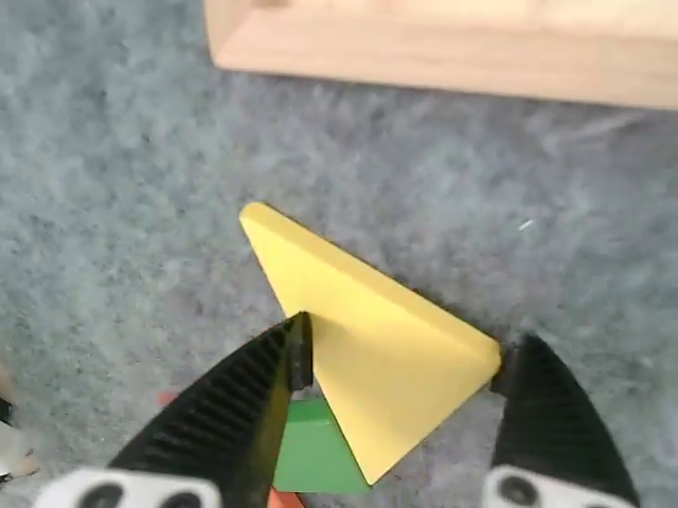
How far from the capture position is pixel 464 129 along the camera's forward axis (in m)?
0.100

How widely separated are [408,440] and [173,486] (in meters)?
0.080

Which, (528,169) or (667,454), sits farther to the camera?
(667,454)

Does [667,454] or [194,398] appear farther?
[667,454]

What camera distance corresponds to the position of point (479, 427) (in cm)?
14.6

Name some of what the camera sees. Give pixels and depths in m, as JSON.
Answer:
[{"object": "yellow triangle", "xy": [355, 307], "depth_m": 0.116}]

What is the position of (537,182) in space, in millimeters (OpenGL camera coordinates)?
(43, 14, -103)

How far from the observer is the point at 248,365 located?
105mm

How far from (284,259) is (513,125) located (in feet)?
0.198

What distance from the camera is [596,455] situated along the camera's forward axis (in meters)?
0.083

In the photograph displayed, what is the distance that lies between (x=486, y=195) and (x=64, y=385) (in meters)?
0.166

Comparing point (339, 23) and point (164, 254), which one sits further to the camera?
point (164, 254)

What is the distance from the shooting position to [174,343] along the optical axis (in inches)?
6.04

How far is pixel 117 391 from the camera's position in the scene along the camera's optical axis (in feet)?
0.573

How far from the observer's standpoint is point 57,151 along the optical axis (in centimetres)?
12.3

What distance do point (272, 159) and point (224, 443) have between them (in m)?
0.061

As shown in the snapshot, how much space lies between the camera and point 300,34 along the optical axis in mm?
91

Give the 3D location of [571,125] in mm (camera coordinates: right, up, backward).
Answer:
(47, 25, -95)
